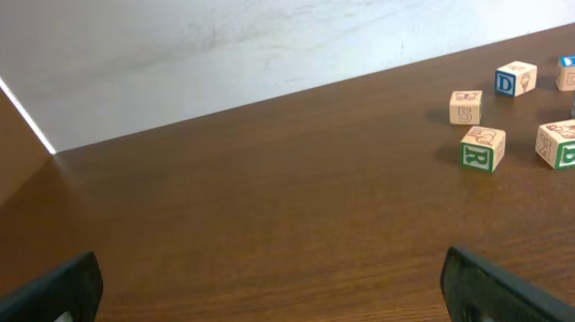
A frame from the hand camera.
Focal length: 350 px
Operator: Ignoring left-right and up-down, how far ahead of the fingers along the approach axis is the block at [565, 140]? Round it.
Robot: 0.20 metres more.
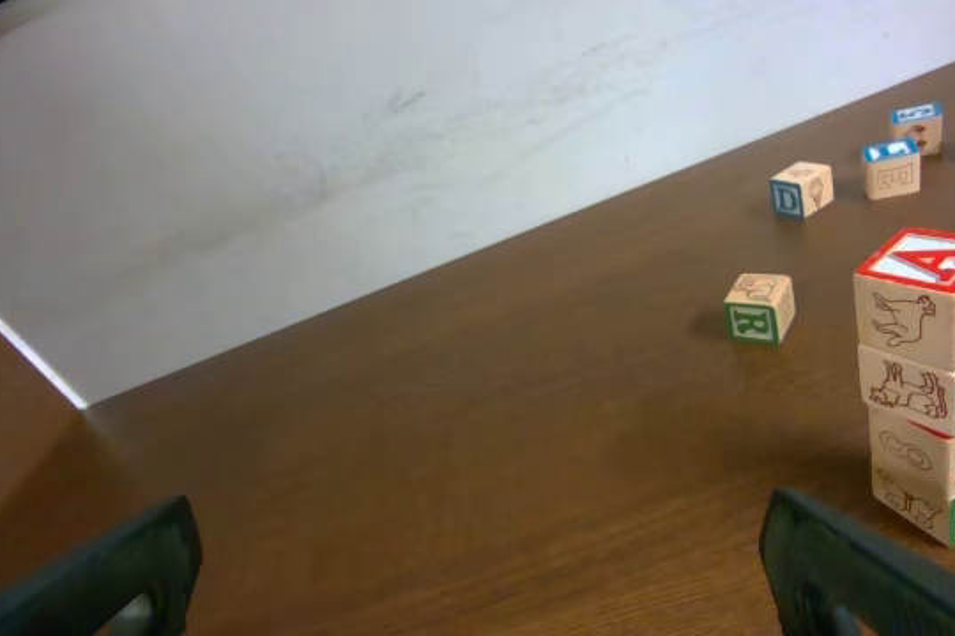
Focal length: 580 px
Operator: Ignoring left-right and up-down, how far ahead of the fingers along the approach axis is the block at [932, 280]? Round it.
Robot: 0.09 metres more.
